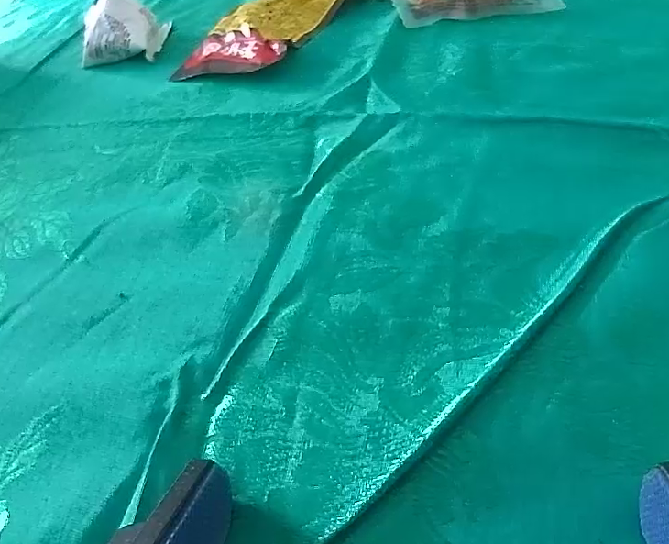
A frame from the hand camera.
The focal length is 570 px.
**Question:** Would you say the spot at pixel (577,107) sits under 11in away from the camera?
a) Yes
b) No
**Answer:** a

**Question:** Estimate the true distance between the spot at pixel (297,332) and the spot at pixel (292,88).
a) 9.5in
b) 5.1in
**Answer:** b

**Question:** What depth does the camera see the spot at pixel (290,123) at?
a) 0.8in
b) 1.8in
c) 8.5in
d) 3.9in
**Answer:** c

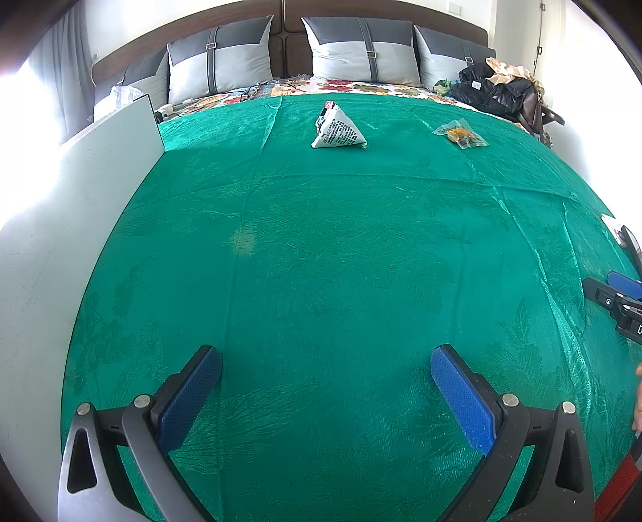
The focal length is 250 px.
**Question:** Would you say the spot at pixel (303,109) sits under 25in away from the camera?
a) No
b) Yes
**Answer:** b

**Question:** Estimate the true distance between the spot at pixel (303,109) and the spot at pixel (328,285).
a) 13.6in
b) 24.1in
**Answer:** a

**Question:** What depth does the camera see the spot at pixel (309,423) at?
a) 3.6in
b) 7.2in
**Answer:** a

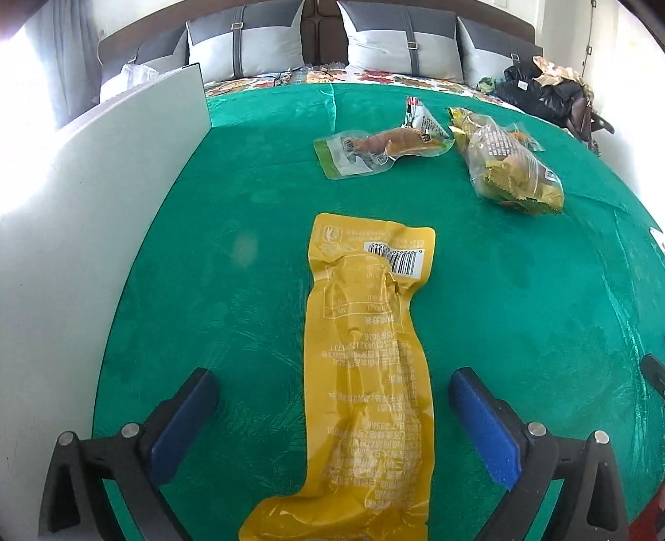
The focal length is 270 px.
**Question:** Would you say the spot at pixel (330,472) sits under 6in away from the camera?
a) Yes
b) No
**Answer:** a

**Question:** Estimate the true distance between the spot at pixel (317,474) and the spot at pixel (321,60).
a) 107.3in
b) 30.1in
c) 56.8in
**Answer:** c

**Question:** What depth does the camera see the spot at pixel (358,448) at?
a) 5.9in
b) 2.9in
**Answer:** b

